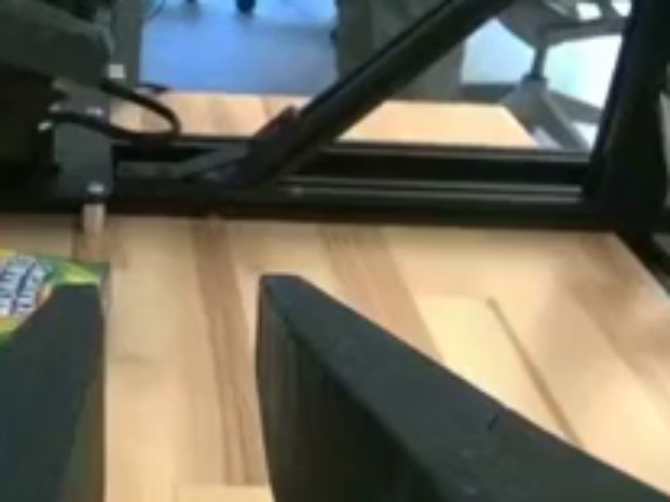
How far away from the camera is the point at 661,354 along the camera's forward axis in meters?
0.571

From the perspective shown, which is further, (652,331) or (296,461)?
(652,331)

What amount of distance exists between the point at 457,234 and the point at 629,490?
1.892ft

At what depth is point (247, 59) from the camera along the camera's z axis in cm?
303.2

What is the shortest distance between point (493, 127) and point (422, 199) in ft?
0.489

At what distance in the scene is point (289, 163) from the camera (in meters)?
0.619

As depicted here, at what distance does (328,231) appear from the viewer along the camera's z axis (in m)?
0.624

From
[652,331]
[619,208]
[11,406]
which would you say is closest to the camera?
[11,406]

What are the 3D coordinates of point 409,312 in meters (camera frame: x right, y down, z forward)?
(0.034, 0.030, 0.563)

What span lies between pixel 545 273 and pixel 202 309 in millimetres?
198

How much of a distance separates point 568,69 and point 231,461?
2.863 metres

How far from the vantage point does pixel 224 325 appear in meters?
0.525

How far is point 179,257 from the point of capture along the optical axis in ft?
1.879

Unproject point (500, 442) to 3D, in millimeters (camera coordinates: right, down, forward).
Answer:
(10, 13, 76)

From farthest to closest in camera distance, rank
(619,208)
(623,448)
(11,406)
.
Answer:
(619,208) → (623,448) → (11,406)

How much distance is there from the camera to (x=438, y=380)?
0.086 meters

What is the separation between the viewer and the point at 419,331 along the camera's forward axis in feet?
1.802

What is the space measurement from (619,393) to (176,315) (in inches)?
8.17

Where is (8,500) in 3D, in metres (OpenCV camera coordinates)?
(-0.019, 0.015, 0.061)

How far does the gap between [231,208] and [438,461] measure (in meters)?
0.552

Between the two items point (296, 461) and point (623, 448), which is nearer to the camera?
point (296, 461)

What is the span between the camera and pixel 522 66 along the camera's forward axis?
125.28 inches
